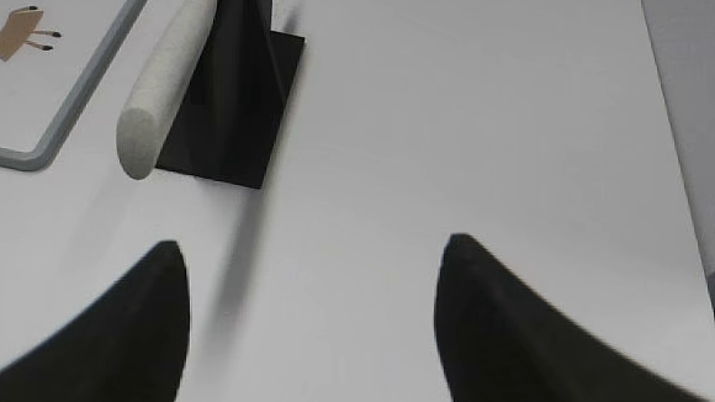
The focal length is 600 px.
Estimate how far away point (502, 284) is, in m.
0.096
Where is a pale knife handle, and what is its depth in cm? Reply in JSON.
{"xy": [149, 112], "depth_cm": 25.4}
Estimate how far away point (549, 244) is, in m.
0.408
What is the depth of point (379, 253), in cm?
39.2
